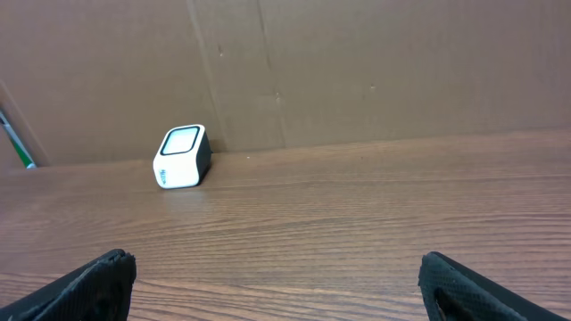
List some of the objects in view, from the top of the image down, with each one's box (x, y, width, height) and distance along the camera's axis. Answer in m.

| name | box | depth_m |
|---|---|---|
| brown cardboard sheet | [0, 0, 571, 165] | 0.697 |
| green and white object | [0, 111, 37, 58] | 0.866 |
| white plastic cube device | [153, 125, 58, 64] | 0.549 |

